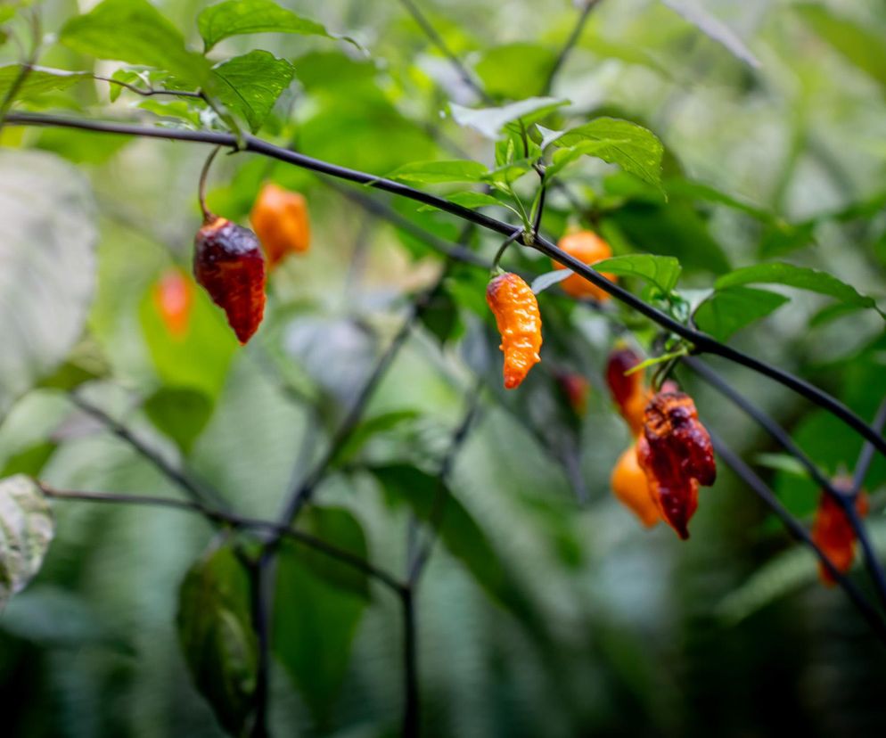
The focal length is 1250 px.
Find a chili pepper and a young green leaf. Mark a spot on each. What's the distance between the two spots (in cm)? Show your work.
Chili pepper: at (675, 456), depth ≈ 43.0 cm
Young green leaf: at (796, 281), depth ≈ 41.3 cm
Gap in the image plane ≈ 7.0 cm
Depth gap = 43.0 - 41.3 = 1.7 cm
Straight-line distance = √(gap in the image plane² + depth gap²) = √(7.0² + 1.7²) = 7.2 cm
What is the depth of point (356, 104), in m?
0.602
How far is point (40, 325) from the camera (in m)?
0.375
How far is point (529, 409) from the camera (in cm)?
54.0
